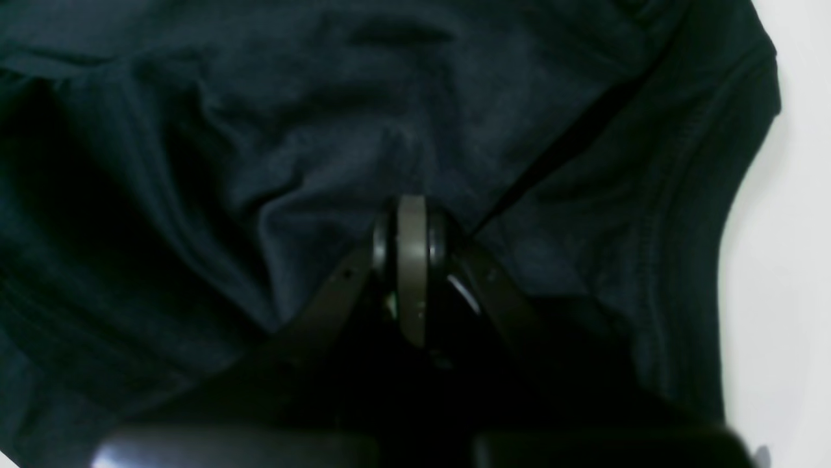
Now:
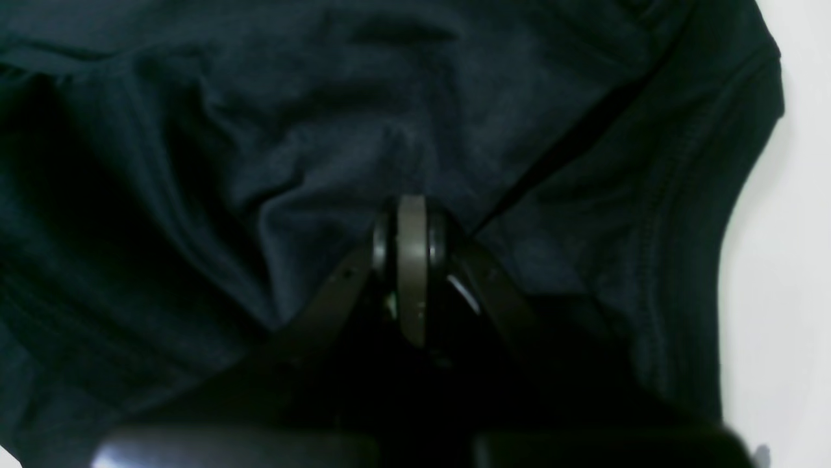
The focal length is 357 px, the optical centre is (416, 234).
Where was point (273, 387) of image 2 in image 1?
on the gripper
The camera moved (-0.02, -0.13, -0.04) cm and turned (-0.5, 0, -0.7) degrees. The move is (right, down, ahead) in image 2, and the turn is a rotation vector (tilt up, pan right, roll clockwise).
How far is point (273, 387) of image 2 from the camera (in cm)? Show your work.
In image 1: it moves with the camera, so can't triangulate
Depth: about 5.1 cm
